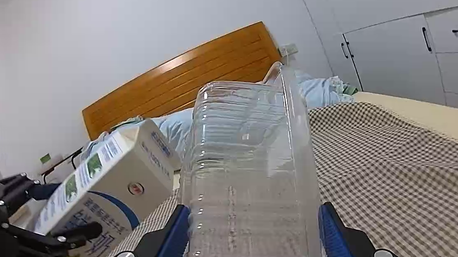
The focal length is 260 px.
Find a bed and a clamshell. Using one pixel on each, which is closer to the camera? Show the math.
Bed: at (443, 182), depth: about 37.2 cm
Clamshell: at (253, 191), depth: about 12.2 cm
Depths: 12.2 < 37.2
Answer: clamshell
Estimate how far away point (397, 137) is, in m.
0.60
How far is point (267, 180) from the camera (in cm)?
12.6
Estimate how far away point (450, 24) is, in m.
0.79
